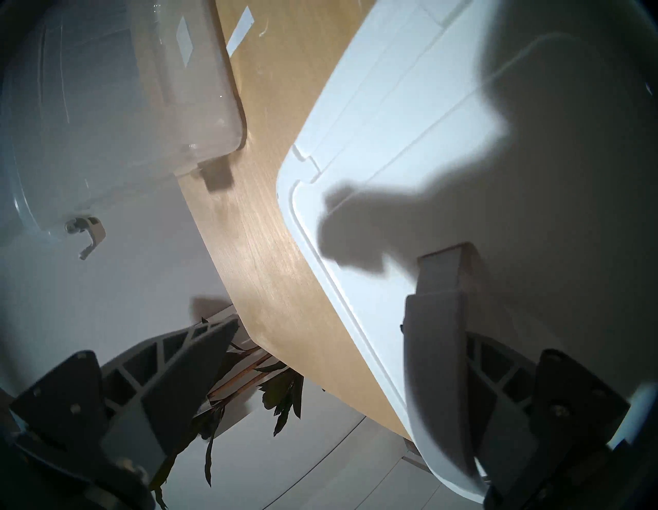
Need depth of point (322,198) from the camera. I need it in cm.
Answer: Along the camera's viewing axis, point (322,198) is 15.9 centimeters out.
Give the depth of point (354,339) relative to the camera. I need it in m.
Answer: Point (354,339) is at a depth of 0.195 meters.
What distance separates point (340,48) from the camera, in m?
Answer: Seen from the camera, point (340,48) lies at a depth of 0.107 meters.
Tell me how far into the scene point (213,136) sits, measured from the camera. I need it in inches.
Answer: The camera sees point (213,136) at a depth of 7.2 inches.
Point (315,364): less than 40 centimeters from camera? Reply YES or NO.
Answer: YES
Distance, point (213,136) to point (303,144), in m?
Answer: The real-world distance between point (213,136) and point (303,144) is approximately 0.083 meters.
